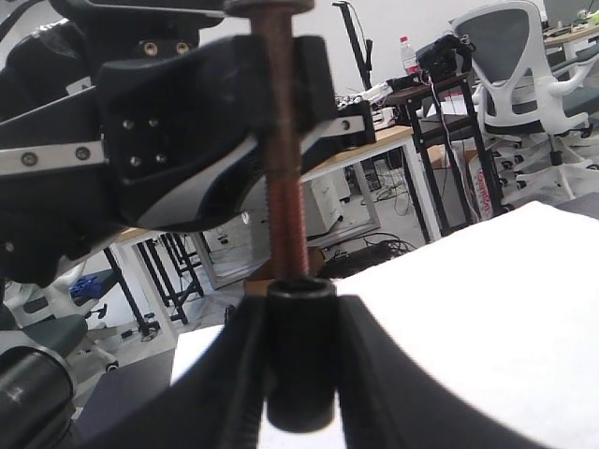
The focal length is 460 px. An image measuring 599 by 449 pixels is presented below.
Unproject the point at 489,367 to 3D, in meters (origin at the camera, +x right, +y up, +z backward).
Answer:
(0.174, -0.152, -0.428)

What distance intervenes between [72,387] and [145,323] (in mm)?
2323

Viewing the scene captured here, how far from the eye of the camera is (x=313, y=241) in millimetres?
2978

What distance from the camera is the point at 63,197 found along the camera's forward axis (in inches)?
6.00

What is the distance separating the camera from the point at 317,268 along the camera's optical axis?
7.126ft

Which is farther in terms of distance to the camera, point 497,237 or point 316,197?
point 316,197

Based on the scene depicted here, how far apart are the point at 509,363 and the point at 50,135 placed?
41.9 cm

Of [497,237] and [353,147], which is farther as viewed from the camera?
[497,237]

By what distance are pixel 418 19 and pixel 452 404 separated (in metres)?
4.20

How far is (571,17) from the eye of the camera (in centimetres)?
325.9

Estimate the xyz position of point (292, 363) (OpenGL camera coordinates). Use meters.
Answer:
(-0.002, -0.036, -0.105)

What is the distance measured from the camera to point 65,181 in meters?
0.15

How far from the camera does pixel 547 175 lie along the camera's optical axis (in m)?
2.50

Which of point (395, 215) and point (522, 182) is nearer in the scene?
point (522, 182)

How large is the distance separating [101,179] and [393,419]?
128 millimetres

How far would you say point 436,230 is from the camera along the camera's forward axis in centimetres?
195.8

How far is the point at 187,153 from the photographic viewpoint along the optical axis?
0.14 meters
